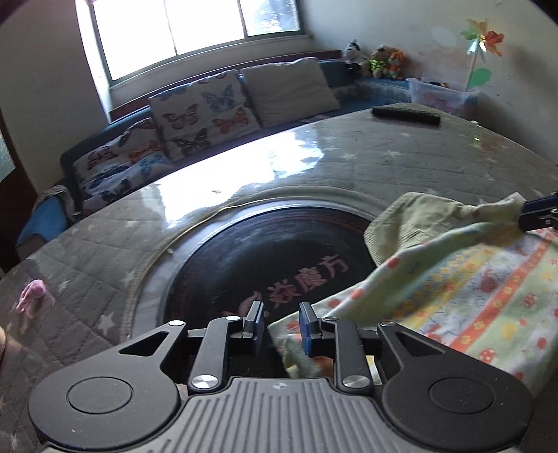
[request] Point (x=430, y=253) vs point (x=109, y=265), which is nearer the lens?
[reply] point (x=430, y=253)
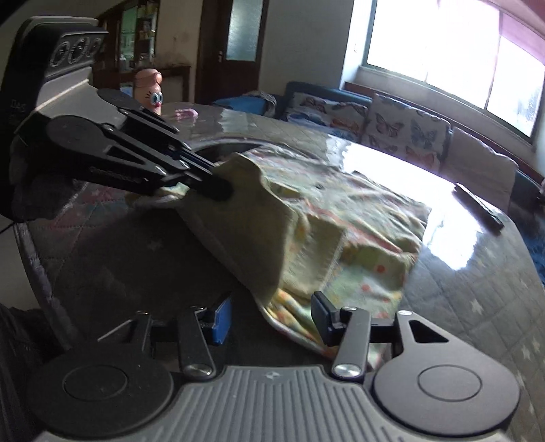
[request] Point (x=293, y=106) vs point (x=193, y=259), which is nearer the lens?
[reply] point (x=193, y=259)
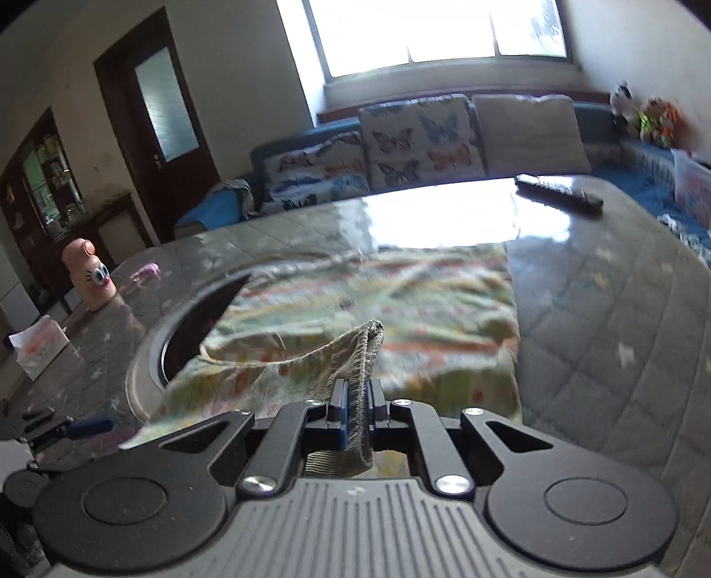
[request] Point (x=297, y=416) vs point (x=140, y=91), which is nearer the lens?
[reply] point (x=297, y=416)
